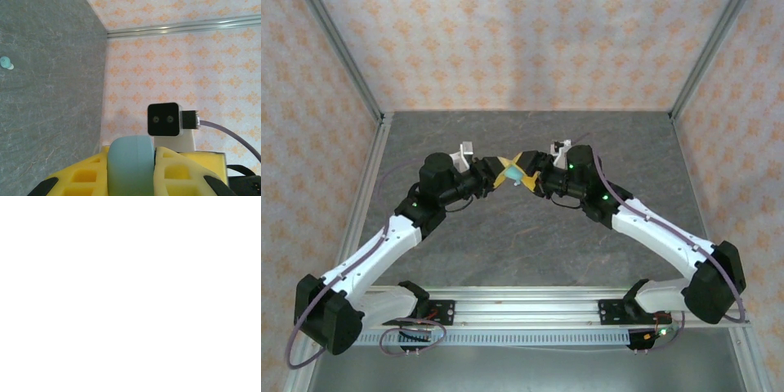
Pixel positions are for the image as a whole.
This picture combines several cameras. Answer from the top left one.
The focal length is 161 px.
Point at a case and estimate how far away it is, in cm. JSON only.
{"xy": [129, 164], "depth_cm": 7.6}
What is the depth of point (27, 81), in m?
0.356
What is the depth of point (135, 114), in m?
0.778
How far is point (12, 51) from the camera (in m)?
0.322
